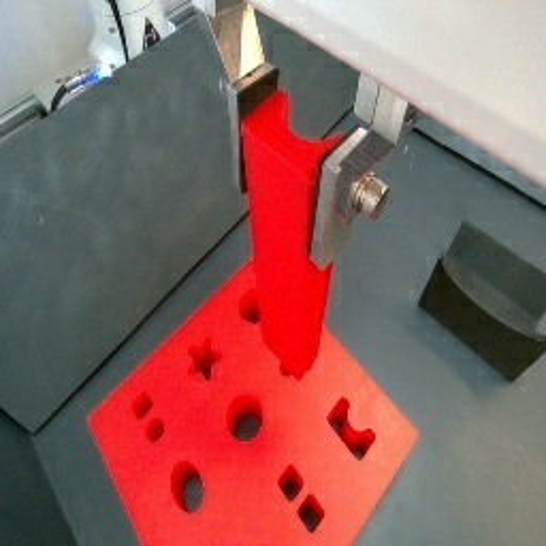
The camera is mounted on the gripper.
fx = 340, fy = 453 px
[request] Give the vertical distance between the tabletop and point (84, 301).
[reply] Roughly 5.1 cm.
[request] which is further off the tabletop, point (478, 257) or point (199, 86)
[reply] Point (199, 86).
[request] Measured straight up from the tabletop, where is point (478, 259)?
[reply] Roughly 1.7 cm.
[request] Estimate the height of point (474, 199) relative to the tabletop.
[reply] Roughly 0.0 cm.
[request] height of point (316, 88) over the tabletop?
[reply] Roughly 5.2 cm.
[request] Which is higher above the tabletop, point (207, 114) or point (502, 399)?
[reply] Point (207, 114).
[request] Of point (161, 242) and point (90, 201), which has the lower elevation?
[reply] Point (161, 242).
